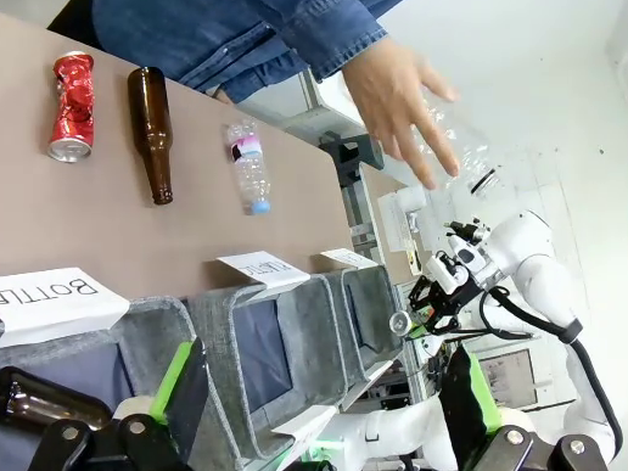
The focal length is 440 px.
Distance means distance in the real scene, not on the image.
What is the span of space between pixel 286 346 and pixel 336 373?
10.0cm

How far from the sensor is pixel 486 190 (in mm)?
3196

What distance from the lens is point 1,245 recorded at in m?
0.360

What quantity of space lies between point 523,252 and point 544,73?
296.6 centimetres

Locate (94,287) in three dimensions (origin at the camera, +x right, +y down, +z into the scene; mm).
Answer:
(-214, 50, 393)

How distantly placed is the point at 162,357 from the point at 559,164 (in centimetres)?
329.2

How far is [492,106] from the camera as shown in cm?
321.0

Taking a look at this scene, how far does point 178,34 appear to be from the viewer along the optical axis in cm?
61.8

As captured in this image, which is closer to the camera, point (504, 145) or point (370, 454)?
point (370, 454)

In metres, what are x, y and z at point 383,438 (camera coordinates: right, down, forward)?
(0.164, 0.462, 0.928)

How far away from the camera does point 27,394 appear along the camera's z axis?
0.981ft

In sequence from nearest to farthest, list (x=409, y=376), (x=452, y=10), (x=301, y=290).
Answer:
(x=301, y=290), (x=409, y=376), (x=452, y=10)

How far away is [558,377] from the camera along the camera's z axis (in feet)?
8.396

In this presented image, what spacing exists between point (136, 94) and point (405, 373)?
1.730 meters

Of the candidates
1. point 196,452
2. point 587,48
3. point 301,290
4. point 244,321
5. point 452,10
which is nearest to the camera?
point 196,452

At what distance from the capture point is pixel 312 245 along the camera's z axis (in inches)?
37.88

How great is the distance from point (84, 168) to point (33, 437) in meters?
0.312

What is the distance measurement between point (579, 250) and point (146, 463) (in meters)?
3.424

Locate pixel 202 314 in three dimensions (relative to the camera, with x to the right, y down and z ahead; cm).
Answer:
(-13.9, 9.9, 53.4)

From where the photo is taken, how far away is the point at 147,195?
565mm

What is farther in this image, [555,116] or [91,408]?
[555,116]

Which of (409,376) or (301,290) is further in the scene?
(409,376)

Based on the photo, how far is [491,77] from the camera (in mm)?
3188
